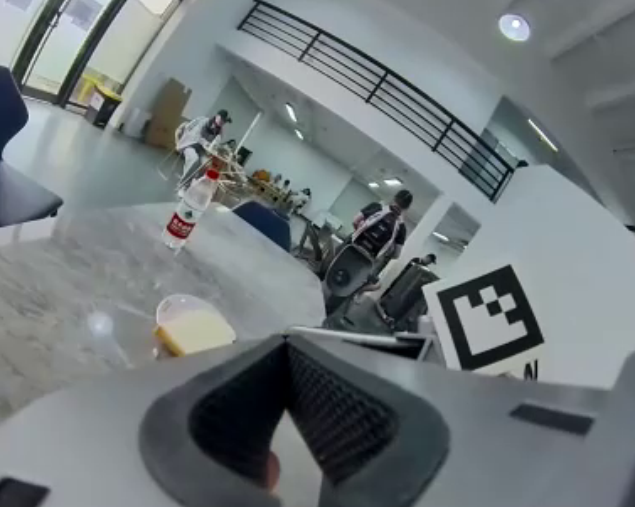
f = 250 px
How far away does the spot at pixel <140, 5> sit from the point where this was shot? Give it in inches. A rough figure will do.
Roughly 79 in.
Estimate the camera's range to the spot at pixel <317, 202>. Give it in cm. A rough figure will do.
Roughly 596 cm.
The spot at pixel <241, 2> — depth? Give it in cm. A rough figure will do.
Roughly 317 cm.
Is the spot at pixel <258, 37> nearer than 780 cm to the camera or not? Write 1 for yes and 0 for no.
1
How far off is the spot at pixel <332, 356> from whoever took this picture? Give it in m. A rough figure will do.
Roughly 0.10 m.
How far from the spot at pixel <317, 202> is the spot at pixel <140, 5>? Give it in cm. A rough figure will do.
Roughly 518 cm.
